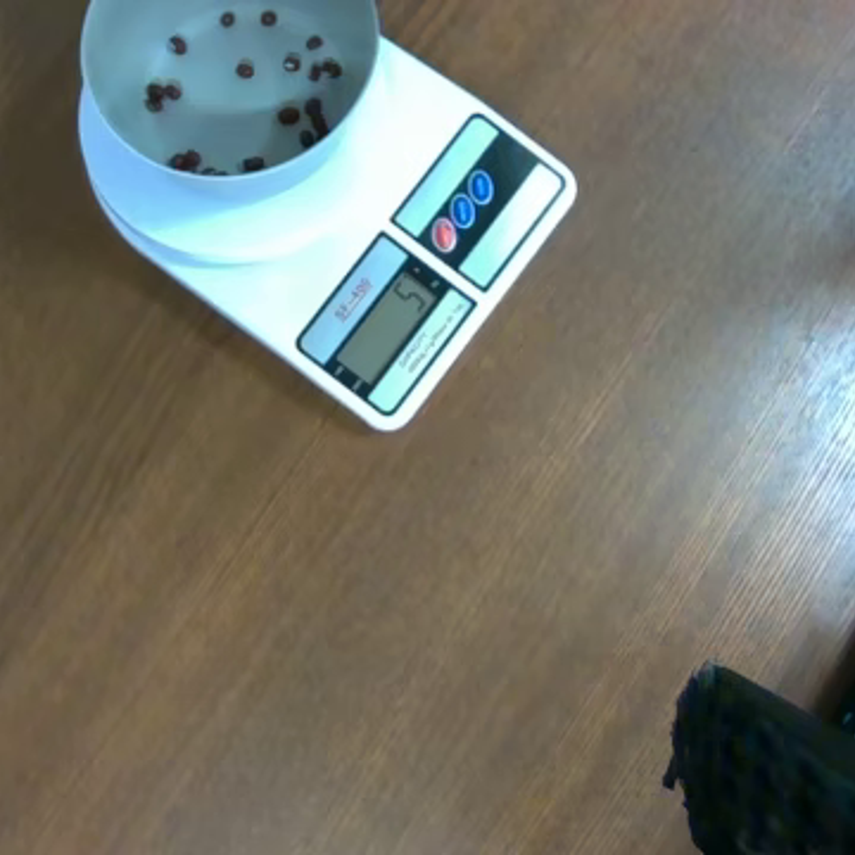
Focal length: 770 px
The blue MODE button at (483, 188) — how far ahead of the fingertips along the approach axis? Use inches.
Around 11.9 in
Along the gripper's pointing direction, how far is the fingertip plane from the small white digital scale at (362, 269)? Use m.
Around 0.279 m
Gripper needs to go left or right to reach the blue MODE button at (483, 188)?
Right
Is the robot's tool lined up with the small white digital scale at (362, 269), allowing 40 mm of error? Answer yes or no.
Yes
